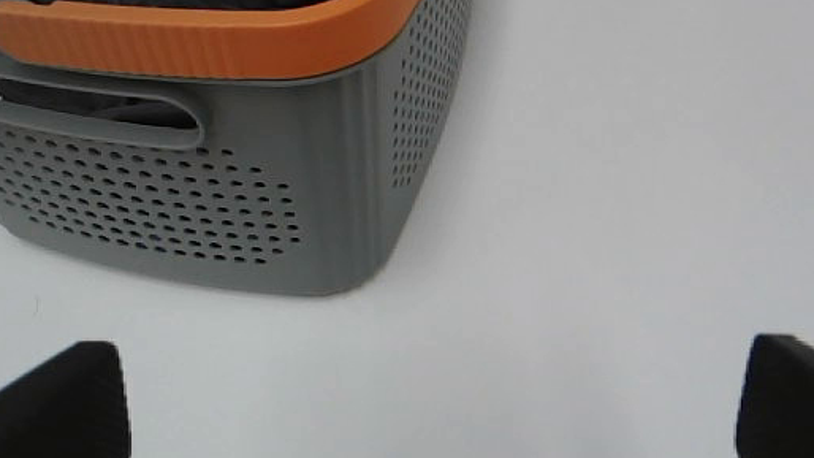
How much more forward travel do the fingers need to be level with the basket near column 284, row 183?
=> Moving straight along its axis, the tool tip reaches the level of the basket near column 284, row 183 after 0.215 m.
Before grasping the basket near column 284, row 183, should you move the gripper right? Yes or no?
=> No
